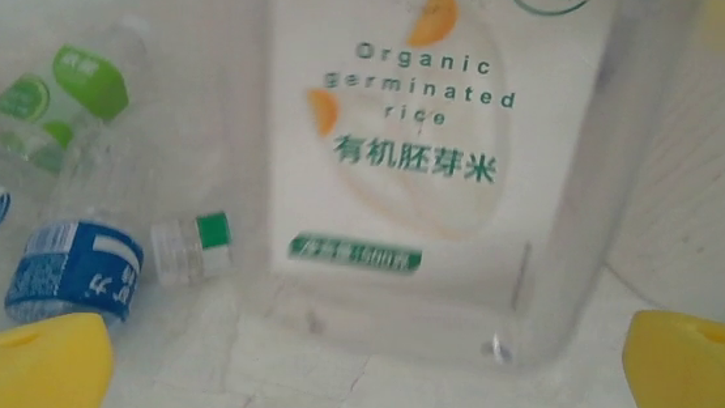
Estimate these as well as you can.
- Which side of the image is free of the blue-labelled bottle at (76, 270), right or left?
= right
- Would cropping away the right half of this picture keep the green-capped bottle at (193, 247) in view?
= yes
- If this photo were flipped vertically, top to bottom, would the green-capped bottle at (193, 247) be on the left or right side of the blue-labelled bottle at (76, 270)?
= right
